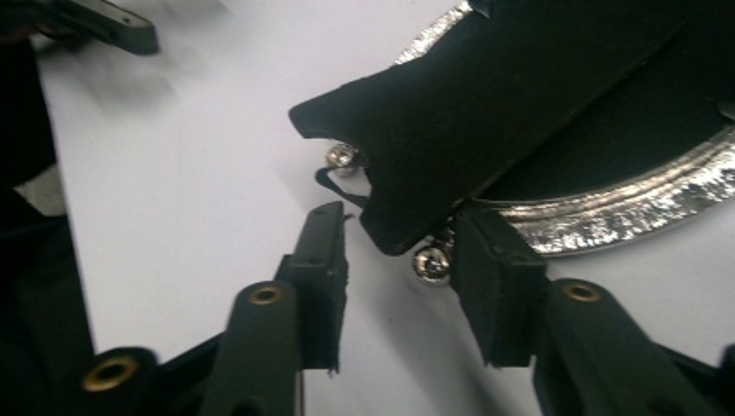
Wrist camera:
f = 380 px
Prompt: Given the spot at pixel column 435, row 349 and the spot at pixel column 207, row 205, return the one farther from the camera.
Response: The spot at pixel column 207, row 205.

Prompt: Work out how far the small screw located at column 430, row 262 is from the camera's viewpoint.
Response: 9.9 centimeters.

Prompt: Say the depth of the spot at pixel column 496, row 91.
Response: 12.9 centimeters.

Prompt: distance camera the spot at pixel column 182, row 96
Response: 20.7 centimeters.

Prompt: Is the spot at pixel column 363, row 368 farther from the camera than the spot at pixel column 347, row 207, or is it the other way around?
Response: The spot at pixel column 347, row 207.

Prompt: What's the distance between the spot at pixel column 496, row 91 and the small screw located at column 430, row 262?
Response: 6.9 centimeters.

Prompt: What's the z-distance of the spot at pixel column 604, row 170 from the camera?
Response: 9.7 centimeters.

